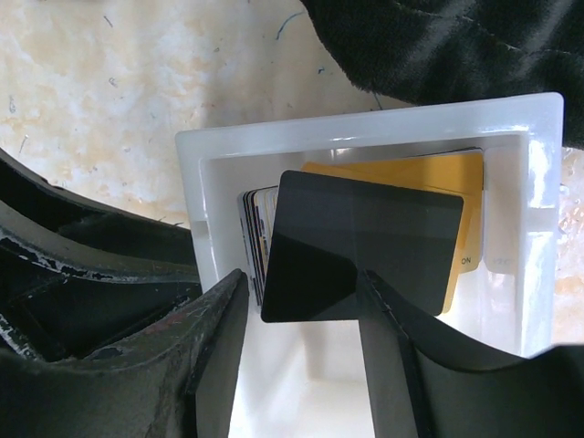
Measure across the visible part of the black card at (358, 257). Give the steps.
Actual size: about 7.1 cm
Edge pixels: (271, 245), (449, 271)
Size in the image = sqrt((449 - 271)^2 + (271 - 245)^2) = 180 px
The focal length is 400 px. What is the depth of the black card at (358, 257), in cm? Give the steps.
Depth = focal length * actual size / size in the image = 400 * 7.1 / 180 = 15.8 cm
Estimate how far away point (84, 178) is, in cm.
24.6
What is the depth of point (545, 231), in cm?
12.8
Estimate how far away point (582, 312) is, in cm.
19.2
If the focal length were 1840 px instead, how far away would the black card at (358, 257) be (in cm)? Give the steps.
Depth = focal length * actual size / size in the image = 1840 * 7.1 / 180 = 72.6 cm
